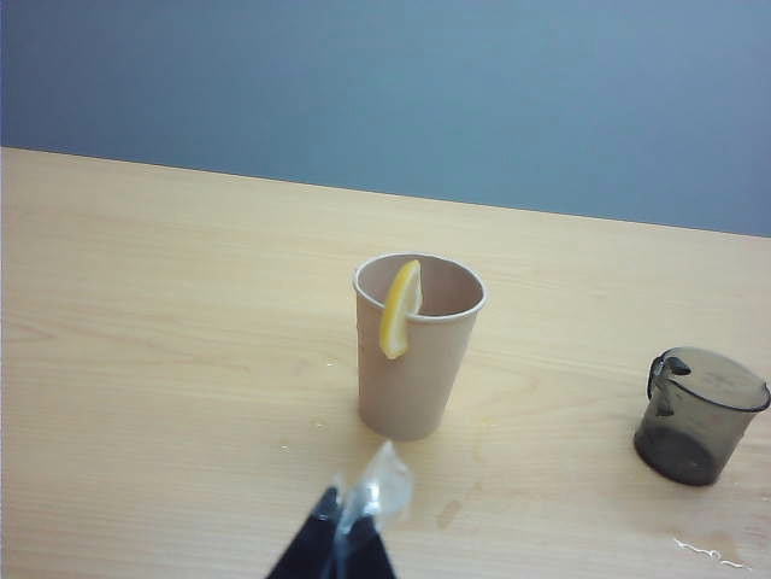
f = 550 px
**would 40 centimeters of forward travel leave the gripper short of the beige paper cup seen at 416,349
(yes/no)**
no

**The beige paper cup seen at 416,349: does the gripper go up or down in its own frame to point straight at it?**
down

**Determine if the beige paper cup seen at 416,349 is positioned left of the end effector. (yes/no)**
no

